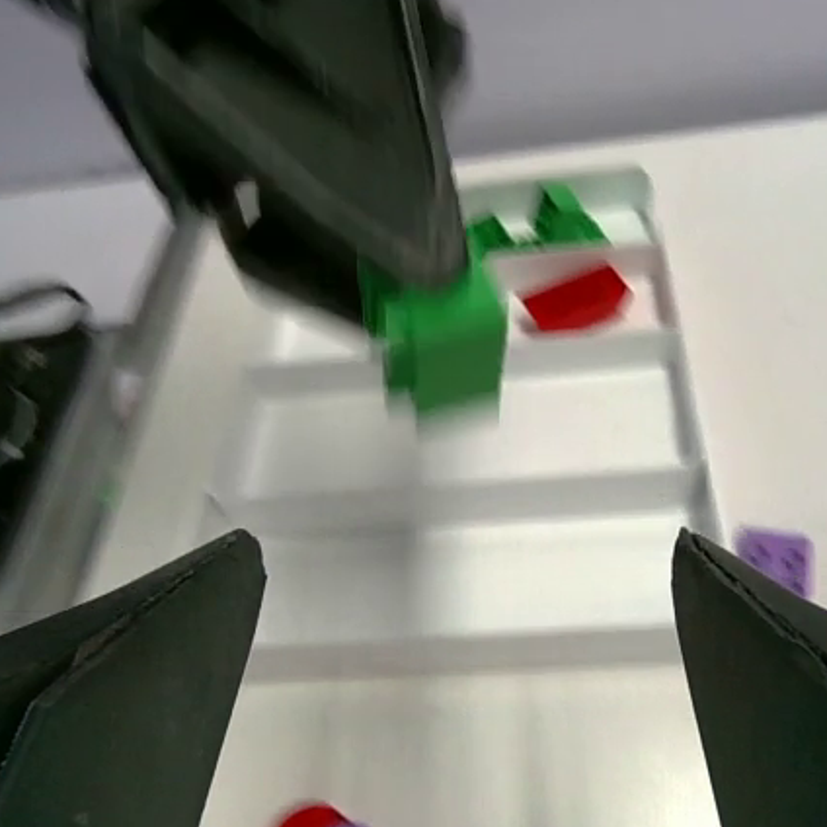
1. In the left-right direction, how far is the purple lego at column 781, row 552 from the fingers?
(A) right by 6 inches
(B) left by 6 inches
A
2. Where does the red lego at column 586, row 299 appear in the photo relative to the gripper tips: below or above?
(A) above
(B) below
A
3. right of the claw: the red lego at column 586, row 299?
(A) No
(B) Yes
B
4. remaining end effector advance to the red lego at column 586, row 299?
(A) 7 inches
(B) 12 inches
B
